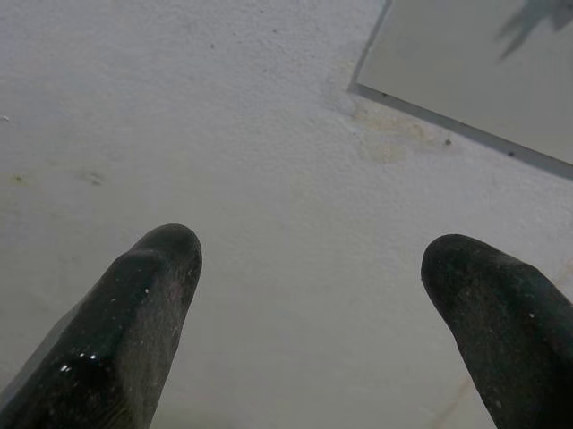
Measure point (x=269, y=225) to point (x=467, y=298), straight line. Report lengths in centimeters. 30 cm.
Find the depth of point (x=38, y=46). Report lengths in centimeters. 30 cm.
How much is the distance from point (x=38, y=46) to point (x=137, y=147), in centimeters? 11 cm.
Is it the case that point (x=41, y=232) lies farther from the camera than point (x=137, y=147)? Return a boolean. True
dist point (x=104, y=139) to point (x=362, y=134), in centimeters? 24 cm.
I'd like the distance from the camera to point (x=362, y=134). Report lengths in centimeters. 32 cm.
